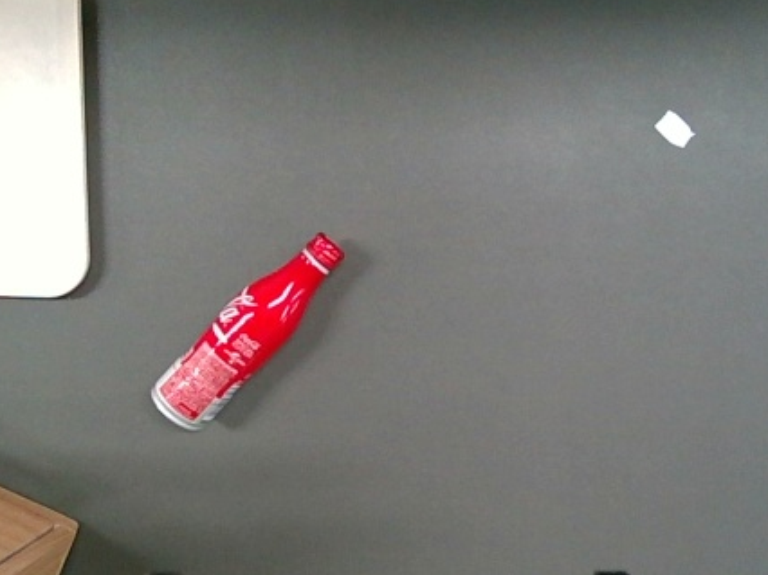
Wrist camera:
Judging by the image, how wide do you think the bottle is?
5.0 centimetres
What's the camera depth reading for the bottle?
52.2 centimetres
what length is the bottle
18.6 centimetres
